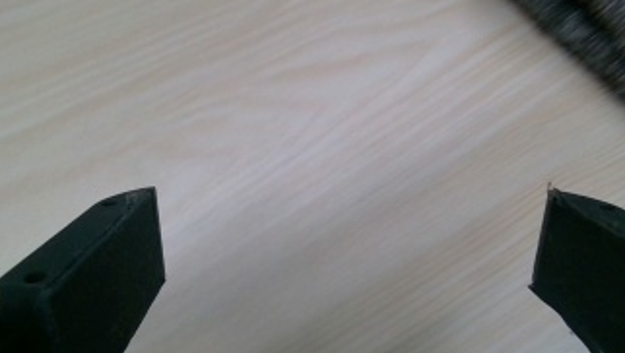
> Is the camera more than 40 centimeters away from the spot at pixel (30, 109)? True or false?
false
> In this picture, how far from the camera is the spot at pixel (230, 24) (cm)? Use a full sentence.
The camera sees the spot at pixel (230, 24) at a depth of 19.8 centimeters.
> How far back from the lens is the spot at pixel (119, 146) (cm)? Use a full sentence.
The image puts the spot at pixel (119, 146) at a depth of 17.0 centimeters.
> What distance separates the spot at pixel (140, 152) from the camera (cm)? Use a full sentence.
The z-distance from the camera to the spot at pixel (140, 152) is 16.9 centimeters.
> What depth would a depth sensor at the camera report for the spot at pixel (99, 84) (cm)? Use a full sentence.
The range from the camera to the spot at pixel (99, 84) is 18.5 centimeters.
> how far away is the spot at pixel (396, 175) from the camera in this shot
Give it in cm. Use a full sentence.
The spot at pixel (396, 175) appears at a camera distance of 15.9 centimeters.
